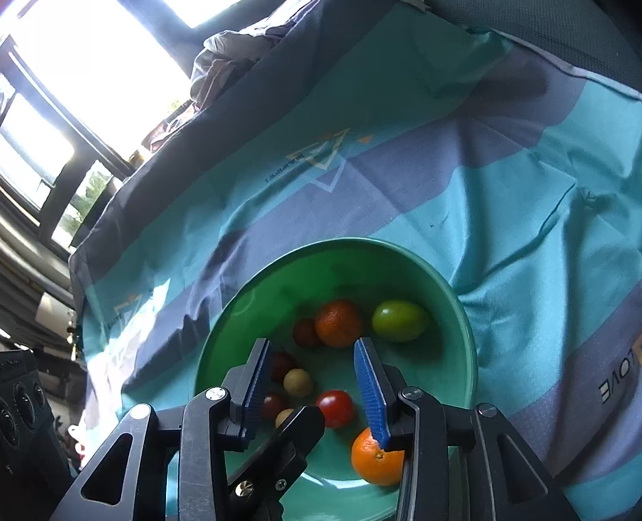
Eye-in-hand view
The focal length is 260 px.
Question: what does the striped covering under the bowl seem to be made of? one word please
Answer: fabric

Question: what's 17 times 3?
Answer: it's 51

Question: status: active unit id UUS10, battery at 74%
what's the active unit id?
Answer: it's UUS10

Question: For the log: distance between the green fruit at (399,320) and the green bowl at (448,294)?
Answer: Close to 0.07 m.

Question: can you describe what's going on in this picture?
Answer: a black gripper with blue pads on its fingers is reaching over a green bowl holding round, fruit-like items in orange, red, green and brown. the bowl sits on a teal and grey-purple striped cloth, and bright windows show at the upper left.

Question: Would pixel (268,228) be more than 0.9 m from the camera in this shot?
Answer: No.

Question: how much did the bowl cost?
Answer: i can't tell its price from a photo.

